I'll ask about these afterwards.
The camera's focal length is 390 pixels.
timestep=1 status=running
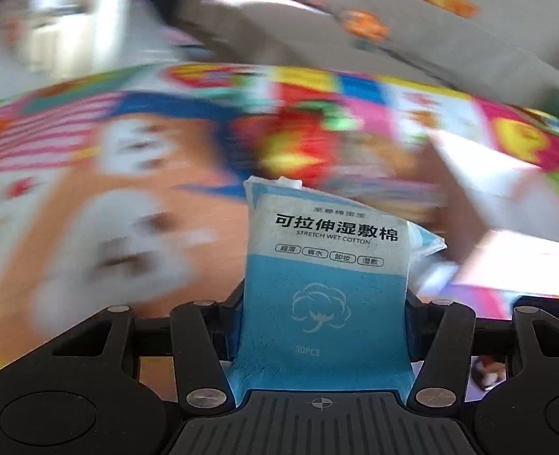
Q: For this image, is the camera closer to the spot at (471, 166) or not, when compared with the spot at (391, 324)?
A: nope
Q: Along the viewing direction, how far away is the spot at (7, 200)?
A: 27.2cm
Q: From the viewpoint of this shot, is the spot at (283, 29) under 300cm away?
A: yep
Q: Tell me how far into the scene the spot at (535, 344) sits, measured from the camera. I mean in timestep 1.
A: 6.9cm
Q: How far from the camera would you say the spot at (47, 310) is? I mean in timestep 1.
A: 20.5cm
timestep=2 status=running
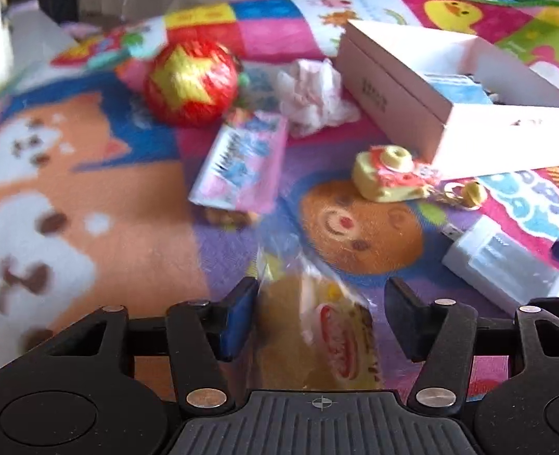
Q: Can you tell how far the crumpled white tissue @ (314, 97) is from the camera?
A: 27.9cm
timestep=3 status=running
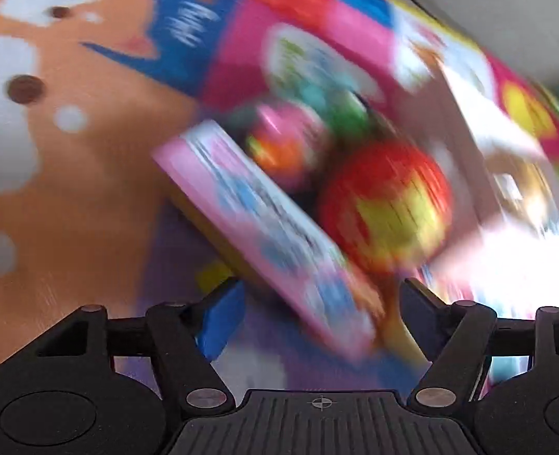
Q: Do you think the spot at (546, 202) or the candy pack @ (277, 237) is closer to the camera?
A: the candy pack @ (277, 237)
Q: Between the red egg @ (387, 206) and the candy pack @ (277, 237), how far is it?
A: 5.5cm
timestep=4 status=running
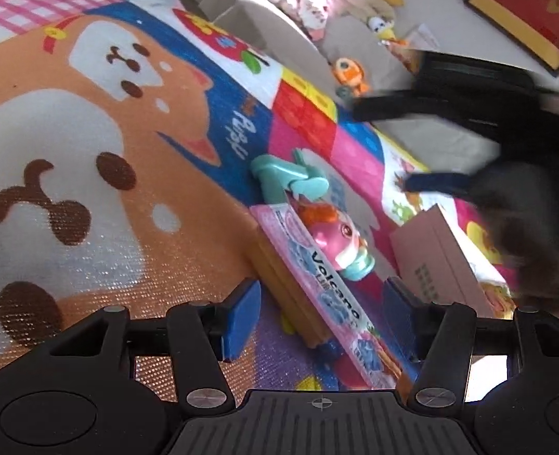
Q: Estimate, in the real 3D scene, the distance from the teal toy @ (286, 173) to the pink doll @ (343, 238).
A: 6.5cm
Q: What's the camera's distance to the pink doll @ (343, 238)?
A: 23.8cm
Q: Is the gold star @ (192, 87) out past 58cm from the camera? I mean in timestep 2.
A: nope
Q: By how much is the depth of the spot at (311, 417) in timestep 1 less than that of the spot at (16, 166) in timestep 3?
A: 8.1cm
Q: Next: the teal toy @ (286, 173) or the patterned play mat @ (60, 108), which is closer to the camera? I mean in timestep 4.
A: the patterned play mat
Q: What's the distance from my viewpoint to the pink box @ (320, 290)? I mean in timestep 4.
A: 19.7cm
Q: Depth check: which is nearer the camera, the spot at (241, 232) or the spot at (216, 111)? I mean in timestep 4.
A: the spot at (241, 232)
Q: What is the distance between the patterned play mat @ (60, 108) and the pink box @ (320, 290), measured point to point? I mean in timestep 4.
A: 15.9cm
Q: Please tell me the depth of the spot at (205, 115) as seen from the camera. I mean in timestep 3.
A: 21.9cm
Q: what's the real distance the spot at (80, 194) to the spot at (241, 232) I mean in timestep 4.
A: 9.7cm
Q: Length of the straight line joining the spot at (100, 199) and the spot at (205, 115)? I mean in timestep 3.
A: 8.9cm
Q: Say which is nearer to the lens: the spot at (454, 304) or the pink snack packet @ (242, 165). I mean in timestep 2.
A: the spot at (454, 304)
